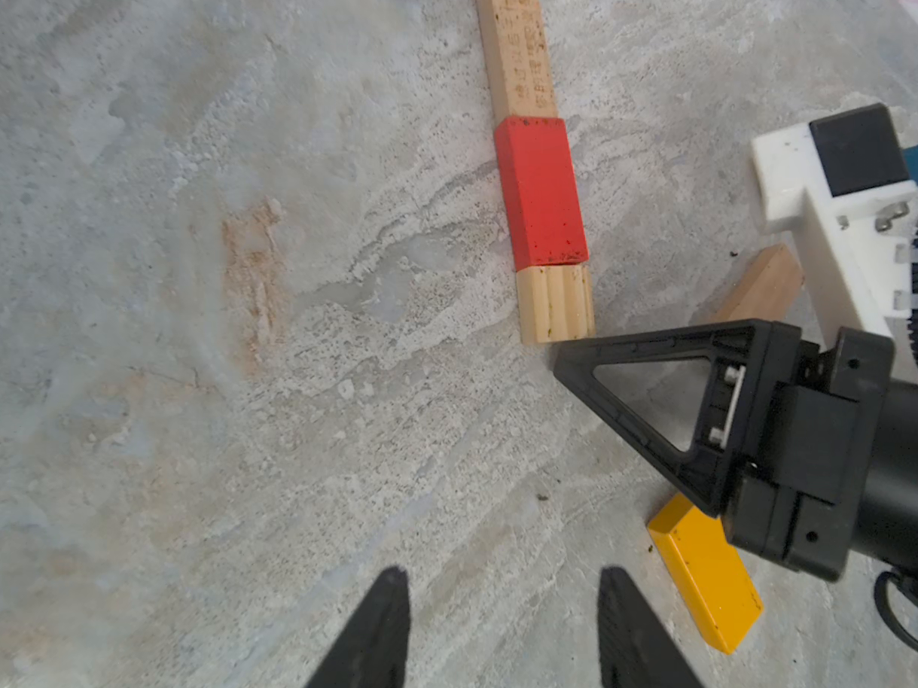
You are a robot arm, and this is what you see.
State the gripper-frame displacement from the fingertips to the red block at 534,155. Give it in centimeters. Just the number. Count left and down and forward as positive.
(-1.1, -4.4, +14.9)
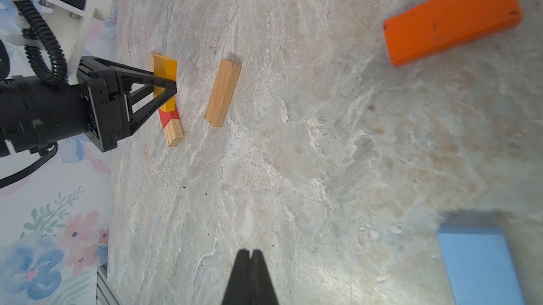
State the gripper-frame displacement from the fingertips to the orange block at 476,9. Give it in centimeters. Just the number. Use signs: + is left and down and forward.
(-12.7, -8.4, +8.8)
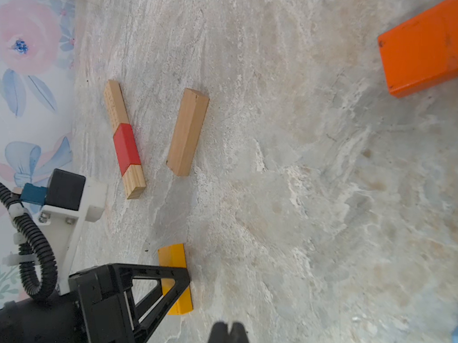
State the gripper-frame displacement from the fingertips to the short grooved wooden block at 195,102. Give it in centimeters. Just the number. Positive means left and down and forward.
(+3.5, -1.8, +20.6)
